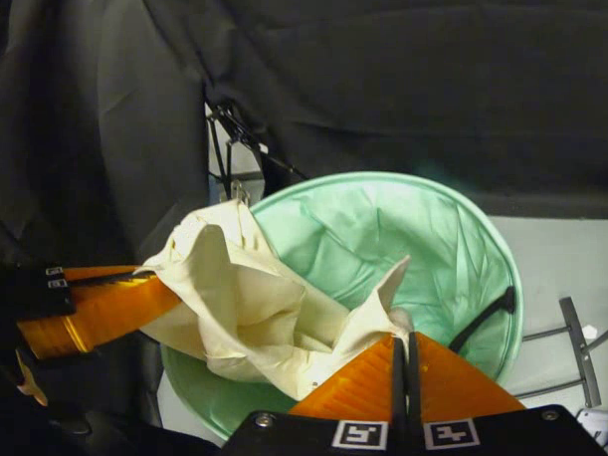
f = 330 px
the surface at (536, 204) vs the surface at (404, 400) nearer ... The surface at (404, 400).
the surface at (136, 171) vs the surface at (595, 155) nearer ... The surface at (595, 155).
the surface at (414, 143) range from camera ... 0.77 m.
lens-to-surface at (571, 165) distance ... 0.62 m.
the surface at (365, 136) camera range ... 0.81 m.
